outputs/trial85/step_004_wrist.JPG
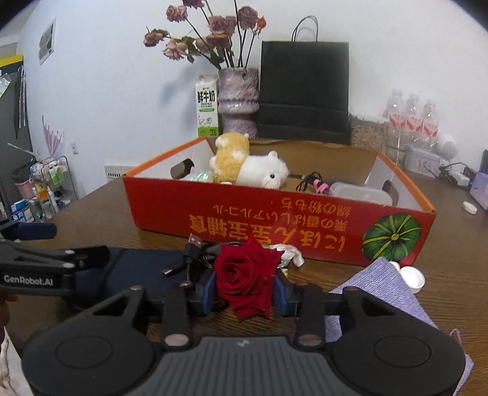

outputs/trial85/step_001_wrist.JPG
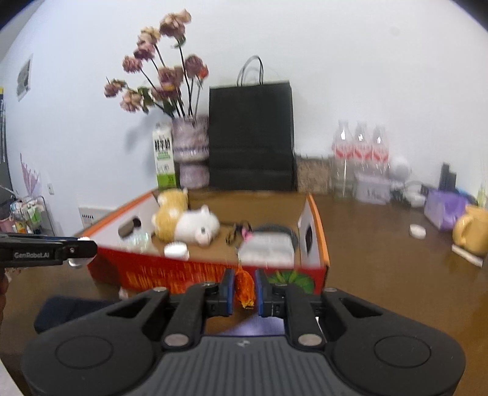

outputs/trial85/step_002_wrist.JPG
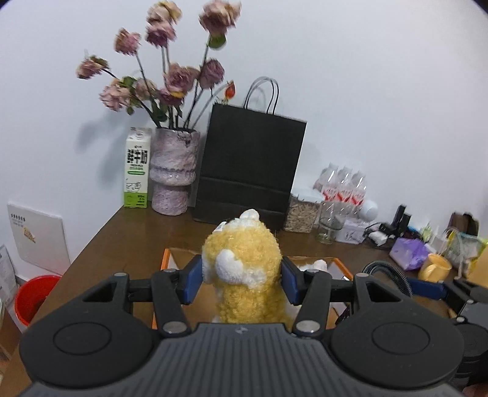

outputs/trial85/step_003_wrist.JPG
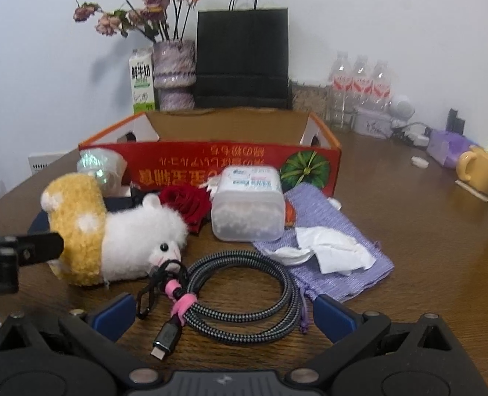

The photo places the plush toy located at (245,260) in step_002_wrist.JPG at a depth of 13 centimeters.
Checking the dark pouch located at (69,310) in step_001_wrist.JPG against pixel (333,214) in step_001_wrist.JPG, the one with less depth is the dark pouch located at (69,310) in step_001_wrist.JPG.
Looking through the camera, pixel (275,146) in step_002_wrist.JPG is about 59 centimeters away.
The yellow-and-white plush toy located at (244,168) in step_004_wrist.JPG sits 34 centimeters from the camera.
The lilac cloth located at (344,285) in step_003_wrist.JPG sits 20 centimeters from the camera.
